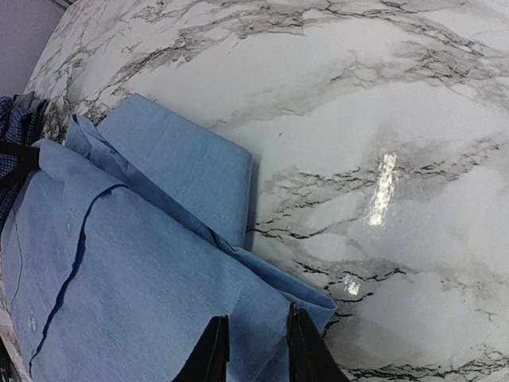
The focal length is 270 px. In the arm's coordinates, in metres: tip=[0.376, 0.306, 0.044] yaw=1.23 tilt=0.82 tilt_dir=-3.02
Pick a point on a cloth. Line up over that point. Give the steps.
Cloth: at (122, 236)
Where the gripper would land: (260, 323)
Gap right in the image ≈ -0.070 m
Gap up in the image ≈ 0.036 m
Image right, in the arm's axes = (cos(yaw), sin(yaw)) = (cos(1.23), sin(1.23)) = (0.334, 0.942)
Image up, in the arm's axes = (-sin(yaw), cos(yaw)) = (-0.942, 0.334)
Move = gap right · image right + gap up · image up = -0.070 · (0.334, 0.942) + 0.036 · (-0.942, 0.334) = (-0.057, -0.054) m
New position = tip + move = (0.376, 0.306) + (-0.057, -0.054) = (0.319, 0.252) m
Length of the move = √((-0.057)² + (-0.054)²) = 0.079 m
Lined up before moving (within 0.02 m)? 0.079 ≥ 0.02, so no
